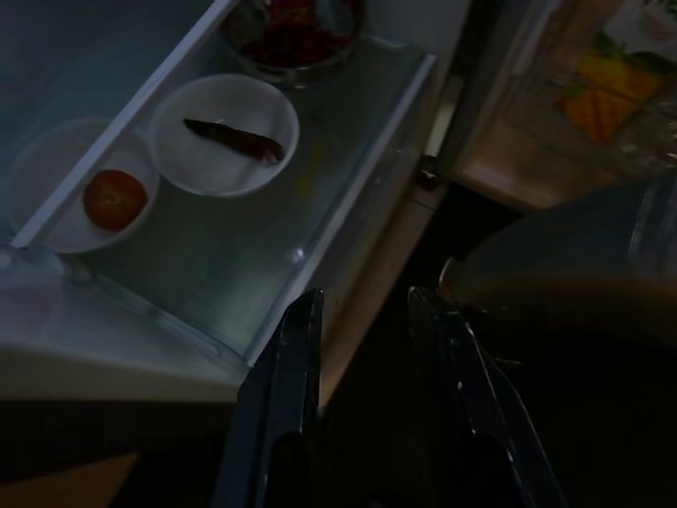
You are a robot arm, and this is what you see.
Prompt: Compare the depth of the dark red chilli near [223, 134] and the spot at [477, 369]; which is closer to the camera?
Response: spot at [477, 369]

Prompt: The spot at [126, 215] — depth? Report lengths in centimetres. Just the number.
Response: 39.6

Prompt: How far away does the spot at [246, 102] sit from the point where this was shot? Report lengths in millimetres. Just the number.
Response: 445

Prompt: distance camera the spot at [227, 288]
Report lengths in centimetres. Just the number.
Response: 41.4

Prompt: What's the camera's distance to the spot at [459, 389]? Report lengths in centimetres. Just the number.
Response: 7.4

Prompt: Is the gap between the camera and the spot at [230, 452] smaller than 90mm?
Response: Yes

